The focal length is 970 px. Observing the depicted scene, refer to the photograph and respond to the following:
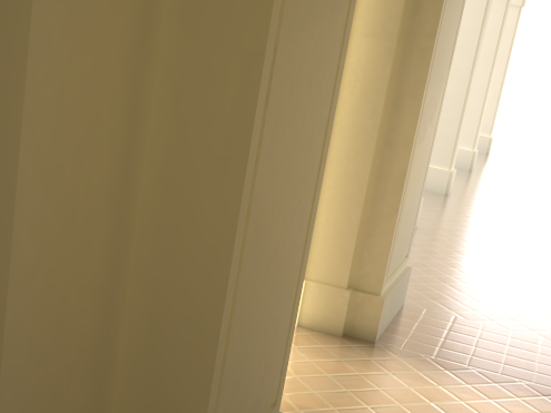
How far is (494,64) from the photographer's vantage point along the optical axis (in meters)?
20.6

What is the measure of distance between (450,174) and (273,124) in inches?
528

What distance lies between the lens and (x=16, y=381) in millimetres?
3512

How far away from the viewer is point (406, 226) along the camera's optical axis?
30.3ft

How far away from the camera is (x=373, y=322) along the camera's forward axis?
8.65 meters

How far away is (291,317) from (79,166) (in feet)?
7.09

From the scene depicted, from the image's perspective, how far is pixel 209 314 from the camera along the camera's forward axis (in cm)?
422

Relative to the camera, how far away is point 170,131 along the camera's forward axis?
163 inches

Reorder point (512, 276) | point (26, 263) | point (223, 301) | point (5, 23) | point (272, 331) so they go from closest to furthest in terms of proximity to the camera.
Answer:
point (5, 23)
point (26, 263)
point (223, 301)
point (272, 331)
point (512, 276)

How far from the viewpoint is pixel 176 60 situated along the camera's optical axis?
410 centimetres

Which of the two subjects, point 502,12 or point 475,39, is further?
point 502,12

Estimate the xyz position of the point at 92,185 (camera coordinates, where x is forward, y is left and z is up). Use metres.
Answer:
(3.79, 0.69, 0.07)

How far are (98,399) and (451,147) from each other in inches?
540

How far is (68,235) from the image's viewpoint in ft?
12.1

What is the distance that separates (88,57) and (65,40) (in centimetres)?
18

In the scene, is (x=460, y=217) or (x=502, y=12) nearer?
(x=460, y=217)

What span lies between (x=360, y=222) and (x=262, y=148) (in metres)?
4.40

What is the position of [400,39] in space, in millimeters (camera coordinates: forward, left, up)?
(8293, -1039, 1367)

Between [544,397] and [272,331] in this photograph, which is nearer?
[272,331]

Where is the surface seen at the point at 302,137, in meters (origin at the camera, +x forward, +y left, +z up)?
(4.82, -0.13, 0.33)

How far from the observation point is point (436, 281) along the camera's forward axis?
36.9 feet

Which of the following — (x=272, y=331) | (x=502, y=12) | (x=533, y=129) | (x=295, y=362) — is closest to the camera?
(x=272, y=331)

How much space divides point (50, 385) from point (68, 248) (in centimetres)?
55
